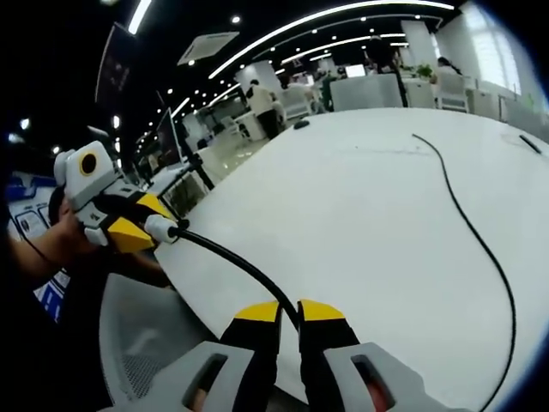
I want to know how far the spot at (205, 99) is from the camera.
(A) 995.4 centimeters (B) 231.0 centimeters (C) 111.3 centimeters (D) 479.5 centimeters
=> (D)
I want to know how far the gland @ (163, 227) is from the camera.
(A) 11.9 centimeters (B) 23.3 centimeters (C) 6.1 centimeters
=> (A)
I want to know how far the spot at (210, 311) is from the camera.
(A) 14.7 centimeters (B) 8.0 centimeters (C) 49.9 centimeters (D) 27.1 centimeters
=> (D)
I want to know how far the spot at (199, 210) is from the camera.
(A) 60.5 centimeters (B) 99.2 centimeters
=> (A)
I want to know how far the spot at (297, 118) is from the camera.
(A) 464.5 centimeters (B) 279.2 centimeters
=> (B)
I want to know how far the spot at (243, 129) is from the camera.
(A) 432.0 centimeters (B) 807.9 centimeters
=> (A)
